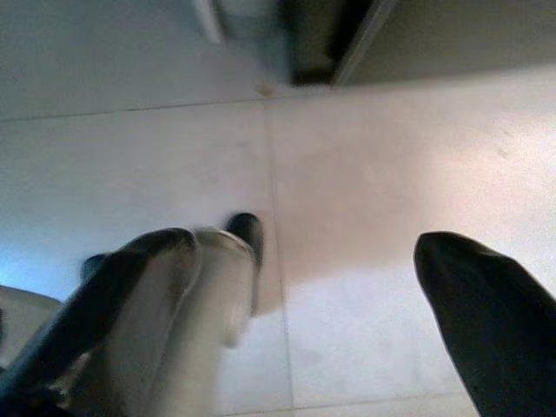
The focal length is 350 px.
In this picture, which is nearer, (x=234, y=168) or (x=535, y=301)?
(x=535, y=301)

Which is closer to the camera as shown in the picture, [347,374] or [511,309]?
[511,309]

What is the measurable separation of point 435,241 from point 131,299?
7.5cm

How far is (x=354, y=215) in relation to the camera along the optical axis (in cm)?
65.7

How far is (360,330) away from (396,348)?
0.078m

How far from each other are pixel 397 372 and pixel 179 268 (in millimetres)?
701

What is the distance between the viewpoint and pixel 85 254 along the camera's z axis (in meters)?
0.650

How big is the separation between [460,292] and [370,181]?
23.39 inches

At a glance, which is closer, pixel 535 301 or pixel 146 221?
pixel 535 301

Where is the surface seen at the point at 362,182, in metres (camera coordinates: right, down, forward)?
(0.157, -0.040, 0.657)

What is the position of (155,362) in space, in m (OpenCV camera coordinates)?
(-0.027, 0.035, 0.077)

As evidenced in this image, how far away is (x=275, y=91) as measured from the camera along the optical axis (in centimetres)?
65.2

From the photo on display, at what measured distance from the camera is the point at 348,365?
2.174ft

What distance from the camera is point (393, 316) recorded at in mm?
663

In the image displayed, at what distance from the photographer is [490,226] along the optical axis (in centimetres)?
66.5

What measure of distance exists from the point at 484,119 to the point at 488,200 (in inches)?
6.01

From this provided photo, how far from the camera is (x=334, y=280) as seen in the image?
65.7cm

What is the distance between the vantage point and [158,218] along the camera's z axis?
64.8 cm

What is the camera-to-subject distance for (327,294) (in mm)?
658

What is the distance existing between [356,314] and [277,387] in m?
0.204

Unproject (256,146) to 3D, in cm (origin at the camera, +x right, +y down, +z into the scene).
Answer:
(-4.0, -10.7, 65.0)
